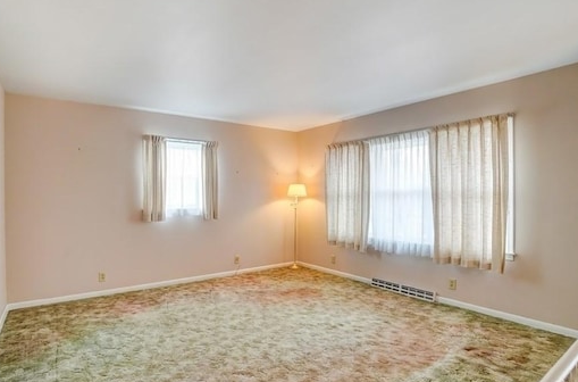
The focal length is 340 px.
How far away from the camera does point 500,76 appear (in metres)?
3.59

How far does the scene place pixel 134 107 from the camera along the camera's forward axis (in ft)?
14.9

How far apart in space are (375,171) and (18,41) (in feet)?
13.4

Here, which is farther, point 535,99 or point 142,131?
point 142,131

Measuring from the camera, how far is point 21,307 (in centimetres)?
371

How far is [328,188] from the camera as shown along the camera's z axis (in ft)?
18.1

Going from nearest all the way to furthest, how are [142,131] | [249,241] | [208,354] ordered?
[208,354], [142,131], [249,241]

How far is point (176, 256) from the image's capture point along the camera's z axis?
487 centimetres

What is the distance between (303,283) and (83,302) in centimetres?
287

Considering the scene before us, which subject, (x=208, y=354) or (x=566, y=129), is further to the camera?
(x=566, y=129)

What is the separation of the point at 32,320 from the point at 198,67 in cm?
307

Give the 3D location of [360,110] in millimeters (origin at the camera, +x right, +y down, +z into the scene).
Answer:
(1010, -1127, 4915)

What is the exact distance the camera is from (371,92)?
4.07m

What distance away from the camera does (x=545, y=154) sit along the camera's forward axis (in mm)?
3373

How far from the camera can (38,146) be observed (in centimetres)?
391

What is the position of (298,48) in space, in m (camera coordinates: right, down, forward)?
(0.07, -1.16, 2.84)

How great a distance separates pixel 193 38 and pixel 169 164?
2.54m

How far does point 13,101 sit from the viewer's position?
3797 mm

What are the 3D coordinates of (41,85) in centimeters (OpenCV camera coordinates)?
(-264, -112, 360)

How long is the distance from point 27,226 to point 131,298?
1435 mm

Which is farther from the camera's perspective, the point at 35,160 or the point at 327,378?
the point at 35,160

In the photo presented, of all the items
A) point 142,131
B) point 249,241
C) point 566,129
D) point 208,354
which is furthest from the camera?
point 249,241

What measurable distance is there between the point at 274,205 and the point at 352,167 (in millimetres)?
1580
